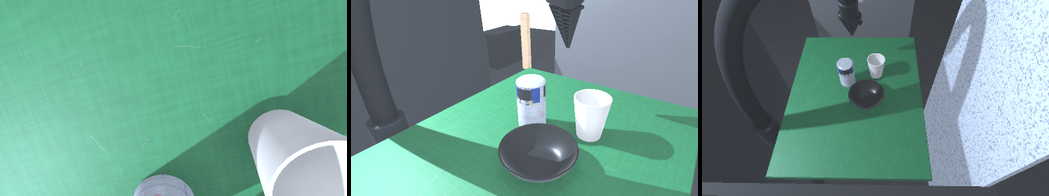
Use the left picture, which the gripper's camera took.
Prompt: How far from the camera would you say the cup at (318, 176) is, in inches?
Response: Roughly 10.2 inches.

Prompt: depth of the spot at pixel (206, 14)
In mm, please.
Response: Looks like 261 millimetres.

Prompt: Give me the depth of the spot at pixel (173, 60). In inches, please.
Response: 10.7 inches from the camera.

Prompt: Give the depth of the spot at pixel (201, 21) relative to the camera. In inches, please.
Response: Approximately 10.3 inches.

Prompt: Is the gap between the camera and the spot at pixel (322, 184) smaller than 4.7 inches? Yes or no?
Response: No.

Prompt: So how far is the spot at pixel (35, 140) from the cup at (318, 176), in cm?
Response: Close to 26.9 centimetres.

